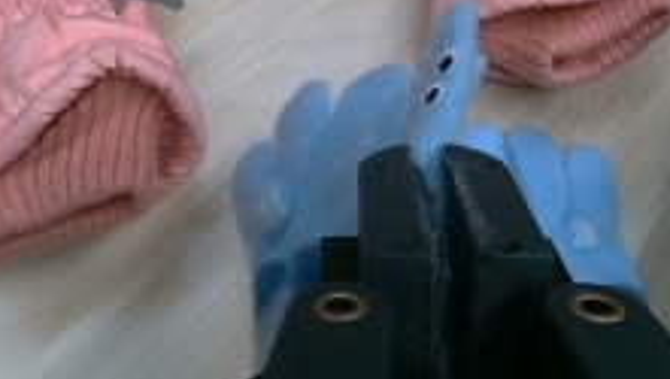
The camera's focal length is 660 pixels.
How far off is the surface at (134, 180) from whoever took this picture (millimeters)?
approximately 167 millimeters
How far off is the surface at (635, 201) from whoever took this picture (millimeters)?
approximately 231 millimeters
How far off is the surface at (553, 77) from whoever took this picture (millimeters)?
approximately 212 millimeters
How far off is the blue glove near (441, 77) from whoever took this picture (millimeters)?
approximately 141 millimeters
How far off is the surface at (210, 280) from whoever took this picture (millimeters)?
approximately 202 millimeters
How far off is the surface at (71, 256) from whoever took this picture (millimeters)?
approximately 201 millimeters
